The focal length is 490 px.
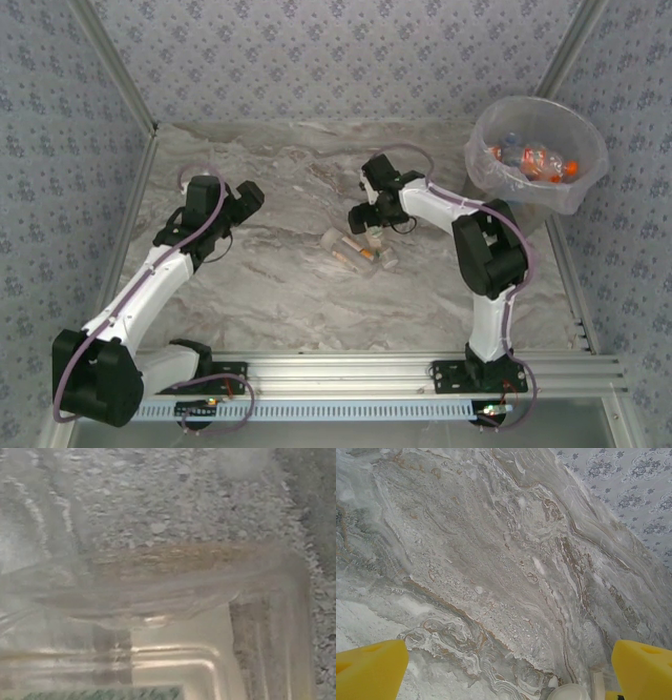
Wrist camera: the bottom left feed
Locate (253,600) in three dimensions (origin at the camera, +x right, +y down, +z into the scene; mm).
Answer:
(21, 6, 117)

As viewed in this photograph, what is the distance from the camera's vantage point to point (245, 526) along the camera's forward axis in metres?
0.115

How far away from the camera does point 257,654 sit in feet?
0.390

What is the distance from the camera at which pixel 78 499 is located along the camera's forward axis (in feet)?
0.398

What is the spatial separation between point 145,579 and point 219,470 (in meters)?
0.032

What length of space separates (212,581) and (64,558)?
0.125 feet

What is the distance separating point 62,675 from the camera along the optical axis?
5.02 inches

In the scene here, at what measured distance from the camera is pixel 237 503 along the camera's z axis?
4.50 inches

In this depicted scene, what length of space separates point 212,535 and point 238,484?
0.014 meters

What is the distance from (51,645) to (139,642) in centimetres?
2.3

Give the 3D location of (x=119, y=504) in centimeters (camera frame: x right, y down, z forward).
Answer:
(-1.2, -1.7, 12.0)

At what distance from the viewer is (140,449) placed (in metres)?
0.117

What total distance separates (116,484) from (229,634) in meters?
0.046

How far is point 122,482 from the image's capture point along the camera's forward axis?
0.119m

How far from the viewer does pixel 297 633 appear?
116 mm

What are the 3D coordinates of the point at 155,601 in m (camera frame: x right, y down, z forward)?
(-0.003, 0.007, 0.121)

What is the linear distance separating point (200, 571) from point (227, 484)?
0.86 inches

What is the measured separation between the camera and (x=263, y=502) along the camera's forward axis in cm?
11.3
